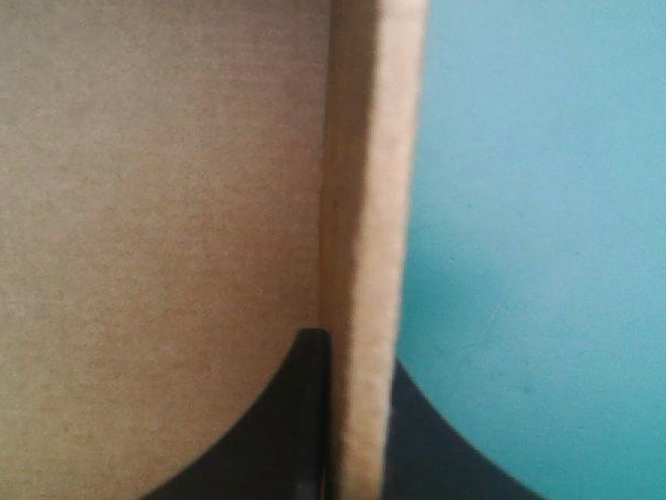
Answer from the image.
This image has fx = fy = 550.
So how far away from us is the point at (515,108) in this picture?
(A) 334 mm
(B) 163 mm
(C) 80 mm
(B)
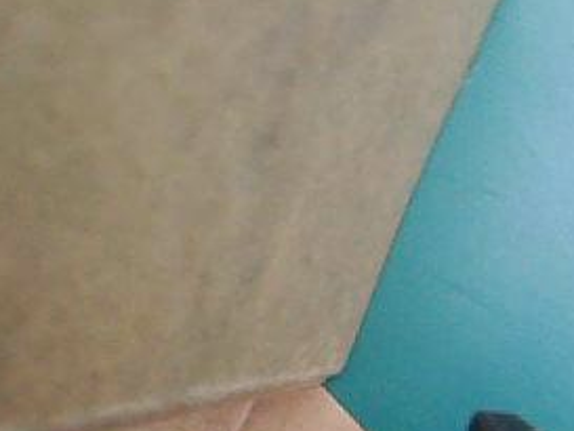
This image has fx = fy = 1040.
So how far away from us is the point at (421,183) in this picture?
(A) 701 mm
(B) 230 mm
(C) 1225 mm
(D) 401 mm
(B)
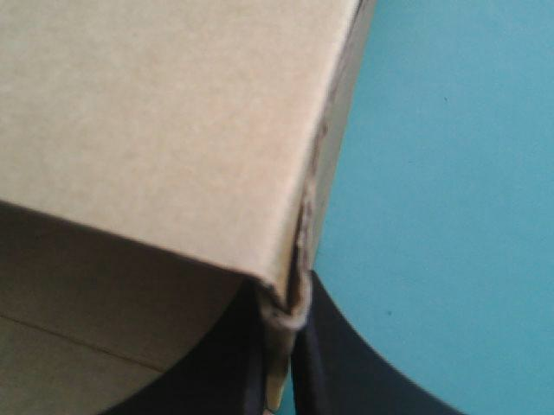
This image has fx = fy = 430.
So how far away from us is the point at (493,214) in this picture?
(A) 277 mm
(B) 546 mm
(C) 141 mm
(A)
